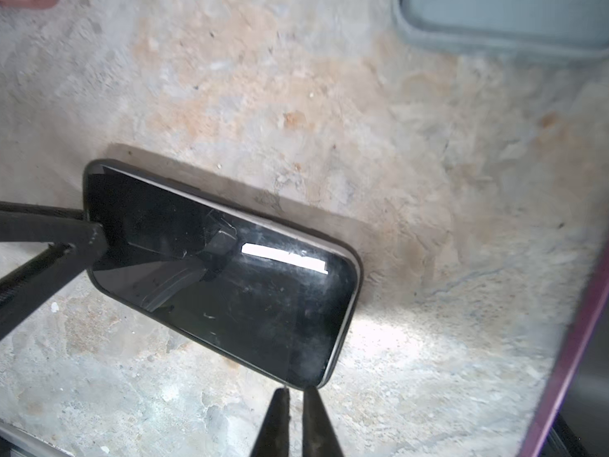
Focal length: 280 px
In this image, which is closer: the phone near column 225, row 278 or point column 80, row 409? Format: JSON
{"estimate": "phone near column 225, row 278"}
In this image, which is closer: point column 102, row 105 or point column 440, row 79? Format: JSON
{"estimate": "point column 440, row 79"}
In this image, which is closer: point column 148, row 14 or point column 515, row 77? Format: JSON
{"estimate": "point column 515, row 77"}
In this image, which is closer: point column 351, row 127 or point column 276, row 431? Format: JSON
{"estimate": "point column 276, row 431"}
How far do you reckon point column 148, row 14 is from the phone near column 225, row 278? Report lengths in centimeters. Format: JSON
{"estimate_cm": 12.1}
